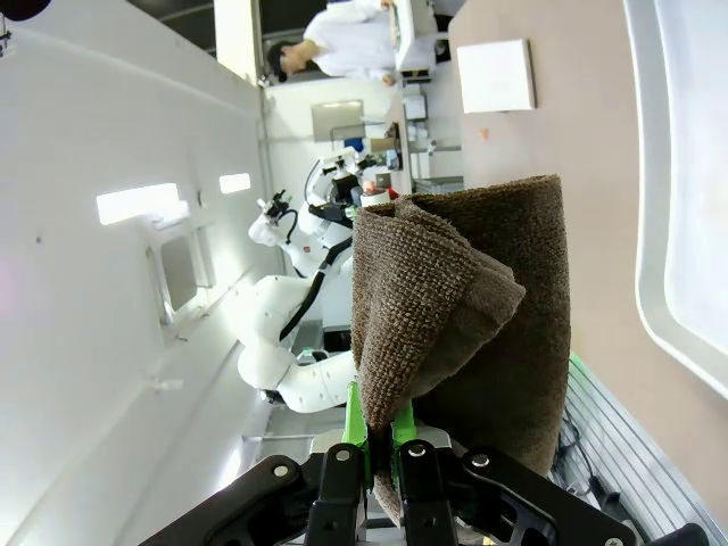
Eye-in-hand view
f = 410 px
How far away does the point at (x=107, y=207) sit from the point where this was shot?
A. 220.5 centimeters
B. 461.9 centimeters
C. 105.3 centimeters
A
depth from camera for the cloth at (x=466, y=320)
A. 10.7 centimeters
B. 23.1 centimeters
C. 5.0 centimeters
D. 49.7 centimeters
A
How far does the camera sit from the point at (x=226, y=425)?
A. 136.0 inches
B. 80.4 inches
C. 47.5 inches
A
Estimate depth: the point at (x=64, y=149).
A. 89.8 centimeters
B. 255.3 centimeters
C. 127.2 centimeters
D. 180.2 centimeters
D
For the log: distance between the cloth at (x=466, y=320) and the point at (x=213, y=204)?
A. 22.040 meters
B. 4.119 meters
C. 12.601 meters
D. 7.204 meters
B
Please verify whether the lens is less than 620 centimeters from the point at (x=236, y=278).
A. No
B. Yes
B
